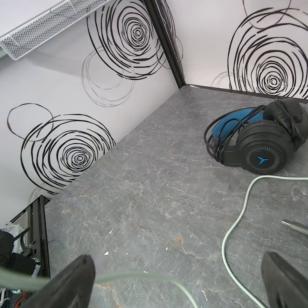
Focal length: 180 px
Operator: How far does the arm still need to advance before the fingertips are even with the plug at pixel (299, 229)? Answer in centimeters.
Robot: 13.6cm
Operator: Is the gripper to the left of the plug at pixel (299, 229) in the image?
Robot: yes
